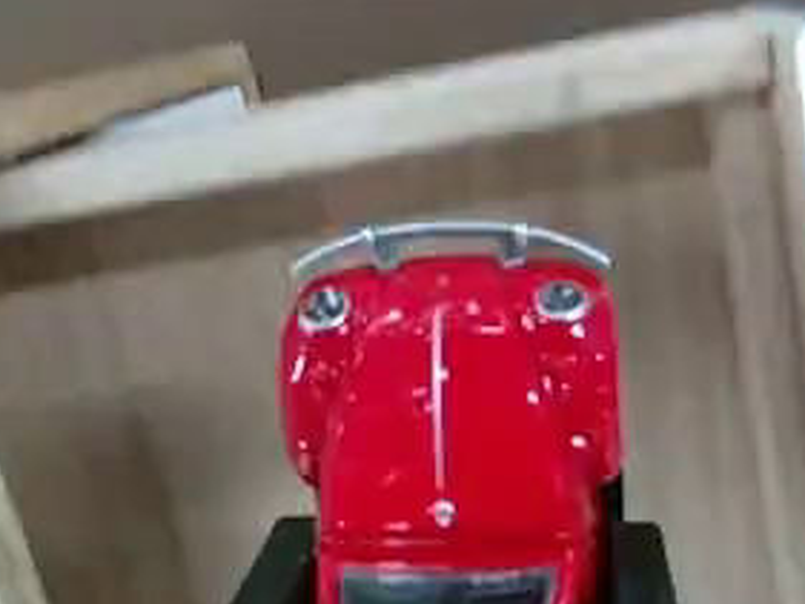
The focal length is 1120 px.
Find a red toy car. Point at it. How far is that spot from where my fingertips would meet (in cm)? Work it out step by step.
Where the fingertips would meet: pixel (473, 576), depth ~ 15.6 cm
Red toy car: pixel (454, 436), depth ~ 13.4 cm
Ahead = object depth - fingertip depth = 13.4 - 15.6 = -2.2 cm
Right of the fingertips ~ -0.1 cm
Down from the fingertips ~ -2.4 cm
Distance = sqrt(ahead**2 + right**2 + down**2) = sqrt((-2.2)**2 + (-0.1)**2 + (-2.4)**2) = 3.3 cm
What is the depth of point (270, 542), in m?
0.142
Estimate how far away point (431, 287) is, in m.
0.145
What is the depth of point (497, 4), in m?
0.367
